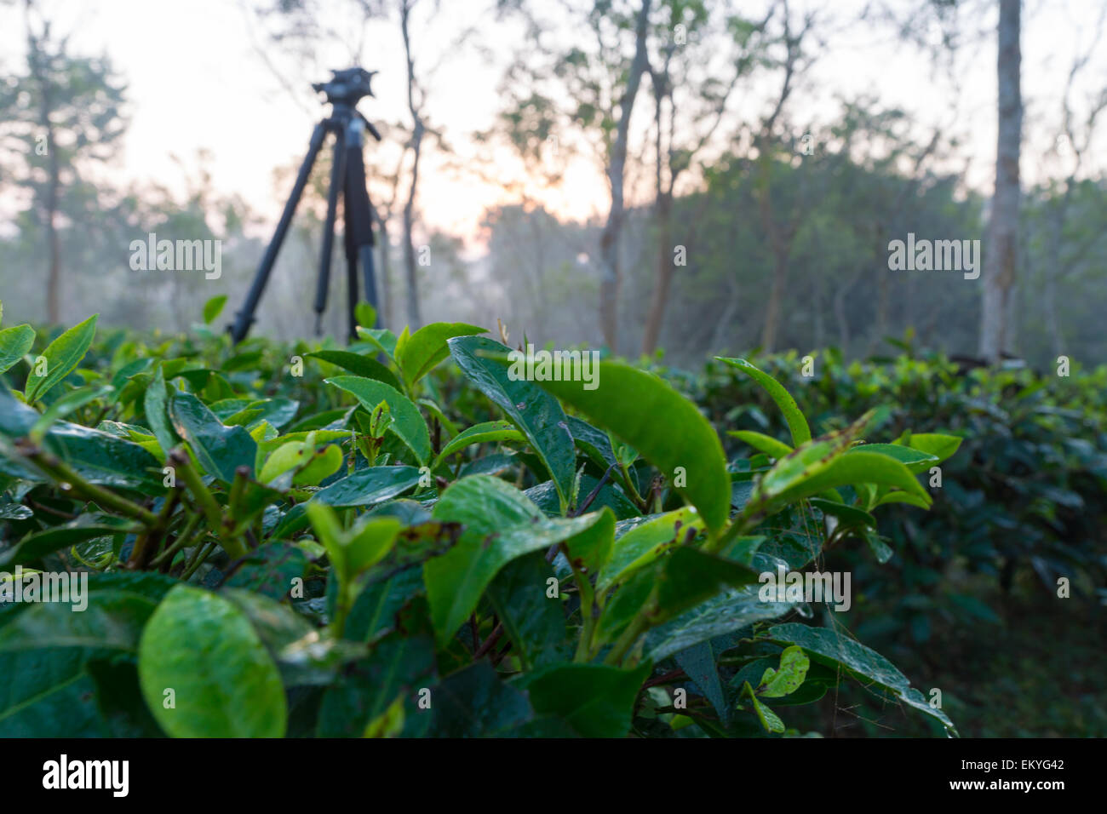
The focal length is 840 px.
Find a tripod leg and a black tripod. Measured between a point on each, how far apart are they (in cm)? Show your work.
Tripod leg: at (277, 239), depth ≈ 313.4 cm
Black tripod: at (352, 203), depth ≈ 310.0 cm
Offset in the image plane ≈ 31.8 cm
Depth offset = 313.4 - 310.0 = 3.4 cm
Distance = sqrt(offset in the image plane^2 + depth offset^2) = sqrt(31.8^2 + 3.4^2) = 32.0 cm
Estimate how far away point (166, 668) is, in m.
0.824
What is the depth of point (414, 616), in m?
0.881
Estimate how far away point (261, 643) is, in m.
0.828
